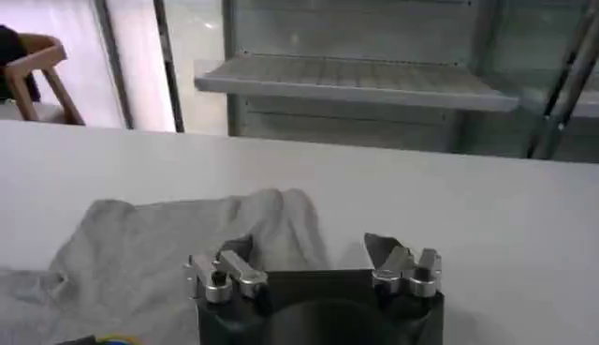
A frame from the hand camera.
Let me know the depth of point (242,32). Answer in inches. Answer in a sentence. In camera coordinates, point (242,32) has a depth of 46.6 inches.
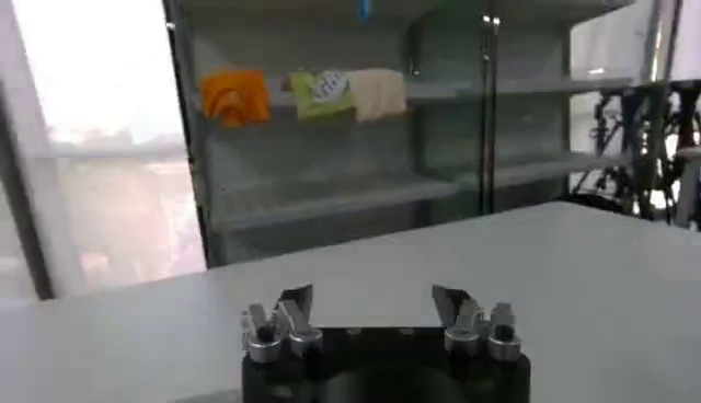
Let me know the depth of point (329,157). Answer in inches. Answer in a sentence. In camera coordinates, point (329,157) has a depth of 62.0 inches.
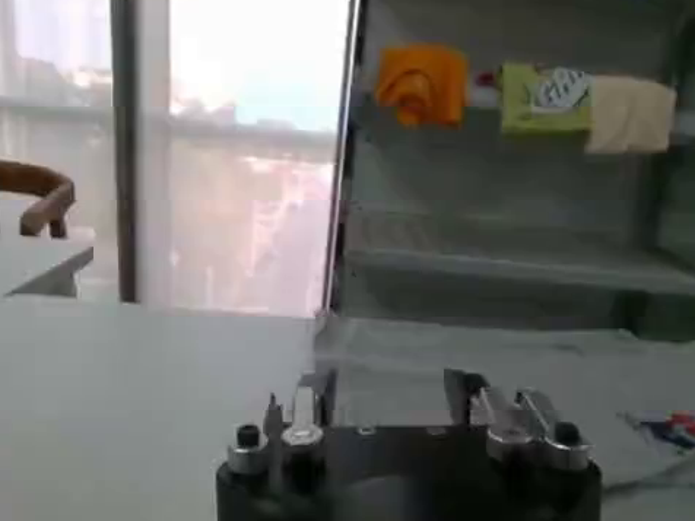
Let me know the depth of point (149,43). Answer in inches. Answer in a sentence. In camera coordinates, point (149,43) has a depth of 59.6 inches.
